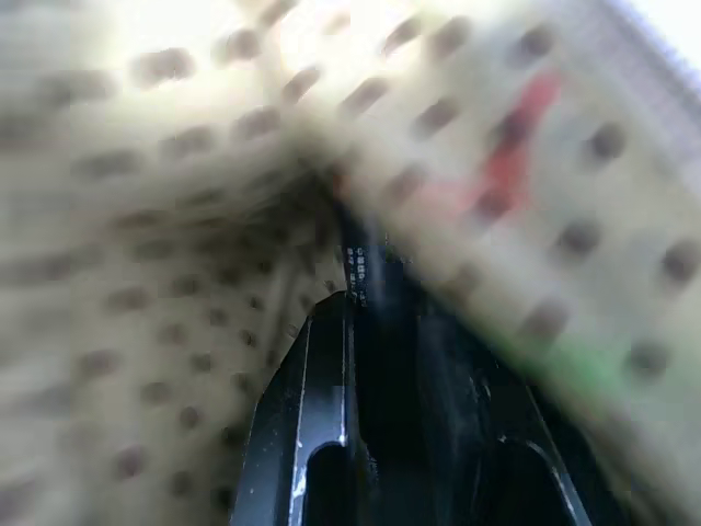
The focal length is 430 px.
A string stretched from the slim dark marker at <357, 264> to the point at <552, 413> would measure 39 millimetres.
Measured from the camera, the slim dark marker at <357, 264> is 79 millimetres away.
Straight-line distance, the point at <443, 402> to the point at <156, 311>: 46 millimetres.
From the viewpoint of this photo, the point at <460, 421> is 60 millimetres away.
